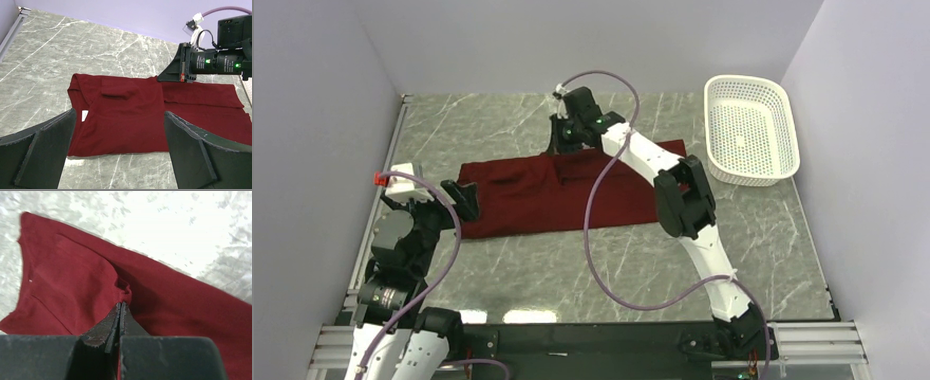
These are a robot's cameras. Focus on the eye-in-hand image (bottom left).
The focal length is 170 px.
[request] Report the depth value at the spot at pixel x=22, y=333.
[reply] ~30.3cm
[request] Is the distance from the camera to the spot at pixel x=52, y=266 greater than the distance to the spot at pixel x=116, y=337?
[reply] yes
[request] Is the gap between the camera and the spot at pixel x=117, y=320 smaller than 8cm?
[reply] no
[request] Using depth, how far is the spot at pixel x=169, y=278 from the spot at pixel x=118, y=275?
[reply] ~6.1cm
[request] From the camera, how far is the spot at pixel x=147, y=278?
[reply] ~18.9cm
